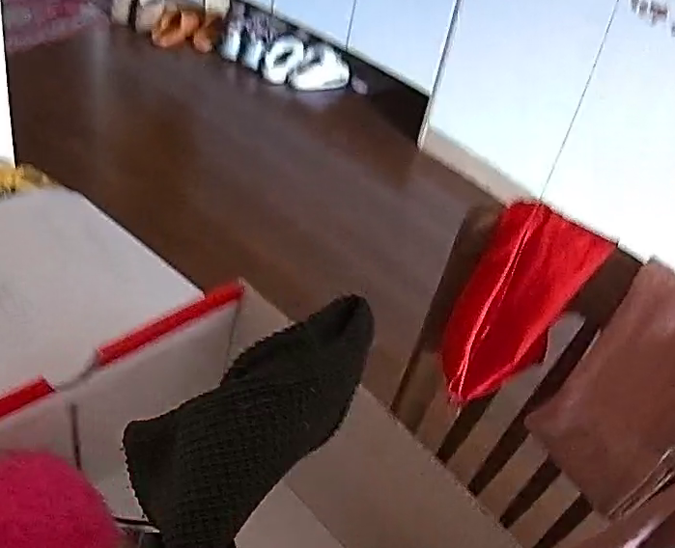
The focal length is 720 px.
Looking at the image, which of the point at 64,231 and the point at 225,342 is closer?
the point at 225,342

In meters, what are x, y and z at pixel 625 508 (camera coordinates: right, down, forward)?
(0.283, 0.209, 0.628)

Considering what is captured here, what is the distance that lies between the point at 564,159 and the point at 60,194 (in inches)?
62.33

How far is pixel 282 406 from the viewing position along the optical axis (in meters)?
0.12

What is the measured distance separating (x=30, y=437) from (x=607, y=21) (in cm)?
171.9

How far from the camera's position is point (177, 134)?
6.589 ft

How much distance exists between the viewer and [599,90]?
5.665ft

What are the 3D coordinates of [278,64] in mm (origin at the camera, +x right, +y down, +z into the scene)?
(-173, -700, 2339)

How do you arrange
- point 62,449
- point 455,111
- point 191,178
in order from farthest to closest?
point 455,111
point 191,178
point 62,449

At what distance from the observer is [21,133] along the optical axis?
74.18 inches

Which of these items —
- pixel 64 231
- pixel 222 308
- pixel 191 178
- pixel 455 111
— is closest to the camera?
pixel 222 308

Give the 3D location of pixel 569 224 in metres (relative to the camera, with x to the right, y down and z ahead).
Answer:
(0.207, -0.048, 0.623)

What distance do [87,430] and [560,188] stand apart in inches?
69.96

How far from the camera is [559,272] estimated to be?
2.044 ft

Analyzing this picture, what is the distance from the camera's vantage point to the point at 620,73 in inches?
65.80

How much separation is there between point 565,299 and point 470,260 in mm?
96

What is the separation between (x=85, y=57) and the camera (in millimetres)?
2285

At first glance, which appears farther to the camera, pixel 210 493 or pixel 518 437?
pixel 518 437

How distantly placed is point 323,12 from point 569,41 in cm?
83.9

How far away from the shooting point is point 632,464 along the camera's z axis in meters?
0.61

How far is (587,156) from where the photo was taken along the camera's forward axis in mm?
1827

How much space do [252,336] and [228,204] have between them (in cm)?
146.6
